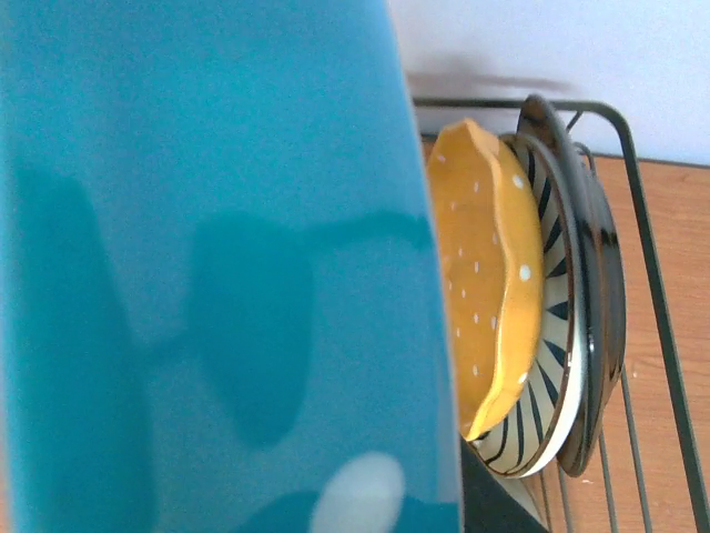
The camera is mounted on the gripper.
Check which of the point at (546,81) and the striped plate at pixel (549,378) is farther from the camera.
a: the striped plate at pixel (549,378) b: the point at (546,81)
b
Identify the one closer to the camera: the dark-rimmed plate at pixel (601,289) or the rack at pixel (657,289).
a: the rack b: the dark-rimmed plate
b
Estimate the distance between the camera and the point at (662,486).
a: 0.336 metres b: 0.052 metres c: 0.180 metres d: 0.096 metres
a
